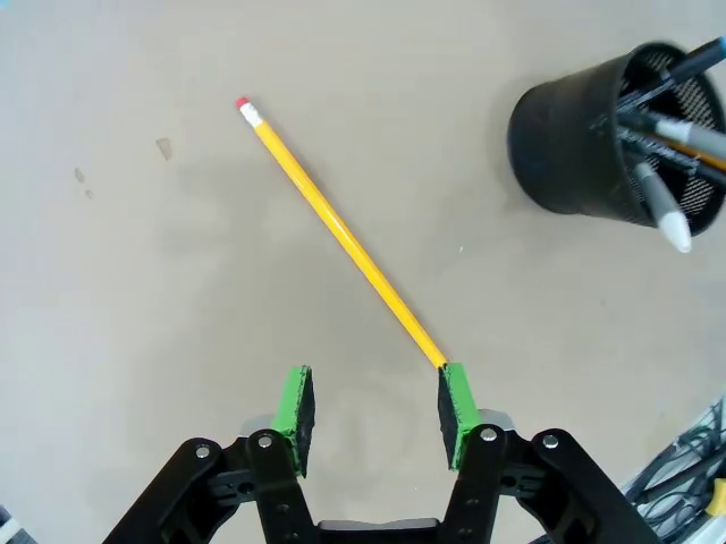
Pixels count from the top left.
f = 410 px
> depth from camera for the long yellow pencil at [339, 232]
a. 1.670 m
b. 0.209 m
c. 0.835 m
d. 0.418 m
b
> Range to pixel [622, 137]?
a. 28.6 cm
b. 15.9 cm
b
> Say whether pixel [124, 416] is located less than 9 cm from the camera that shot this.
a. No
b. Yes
a
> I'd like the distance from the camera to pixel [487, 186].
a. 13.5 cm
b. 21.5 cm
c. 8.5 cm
b
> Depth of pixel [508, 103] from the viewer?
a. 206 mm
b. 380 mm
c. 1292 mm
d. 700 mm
a
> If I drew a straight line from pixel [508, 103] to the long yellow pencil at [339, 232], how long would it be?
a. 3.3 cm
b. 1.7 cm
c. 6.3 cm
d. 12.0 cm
d
